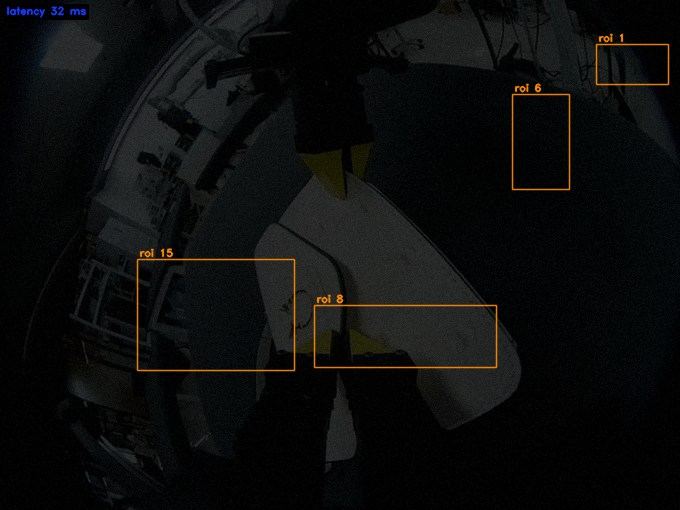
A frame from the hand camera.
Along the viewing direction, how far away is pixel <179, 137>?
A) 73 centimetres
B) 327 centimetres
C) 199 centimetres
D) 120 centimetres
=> B
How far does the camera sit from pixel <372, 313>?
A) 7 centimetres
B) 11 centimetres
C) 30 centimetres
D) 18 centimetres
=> B
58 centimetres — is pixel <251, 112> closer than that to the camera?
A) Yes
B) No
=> B
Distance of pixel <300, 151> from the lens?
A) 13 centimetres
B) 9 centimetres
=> A
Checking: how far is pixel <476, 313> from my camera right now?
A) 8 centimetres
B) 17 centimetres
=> A
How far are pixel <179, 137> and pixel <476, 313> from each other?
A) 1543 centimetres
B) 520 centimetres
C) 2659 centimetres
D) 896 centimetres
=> B
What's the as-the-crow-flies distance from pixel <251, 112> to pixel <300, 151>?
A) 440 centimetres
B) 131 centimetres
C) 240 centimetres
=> B
